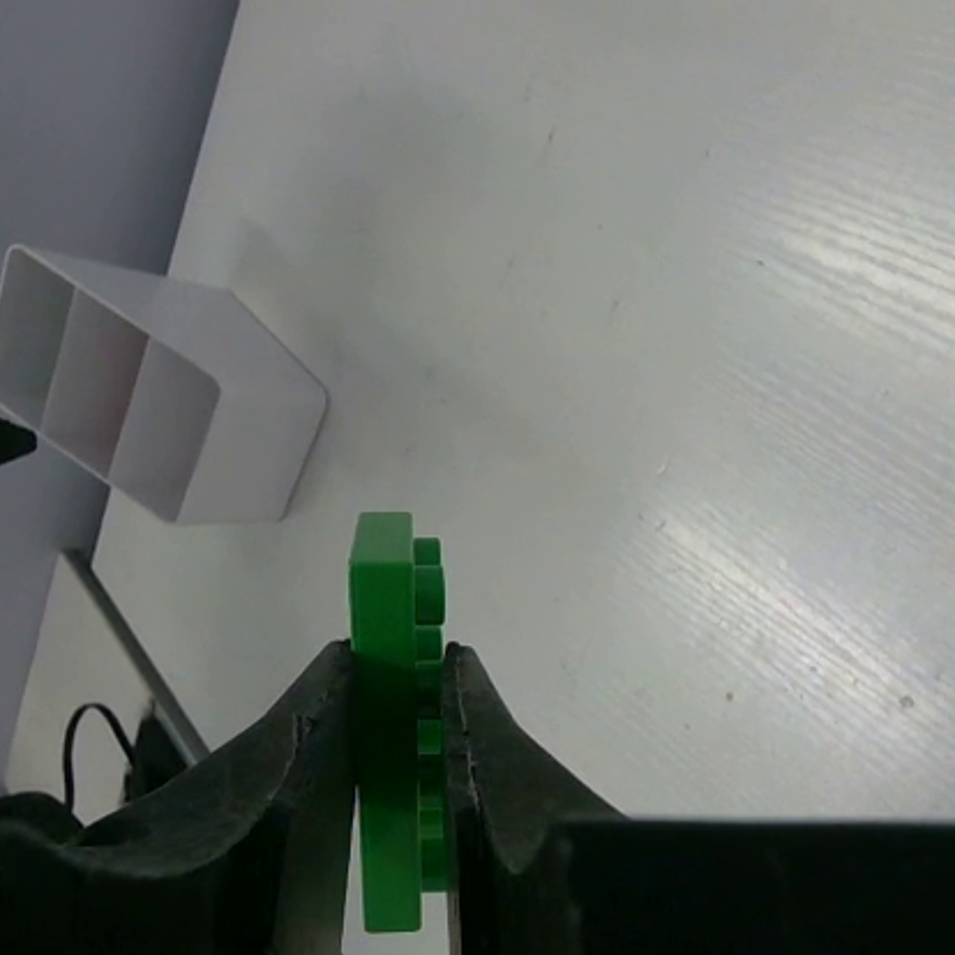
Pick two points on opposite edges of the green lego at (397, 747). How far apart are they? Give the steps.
Physical span ≈ 6.7 cm
Opposite edges: (396, 512), (399, 930)
Span in pixels = √((399 − 396)² + (930 − 512)²) = 418 px
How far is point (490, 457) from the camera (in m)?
0.426
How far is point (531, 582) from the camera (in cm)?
40.9
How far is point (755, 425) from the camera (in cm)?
33.0
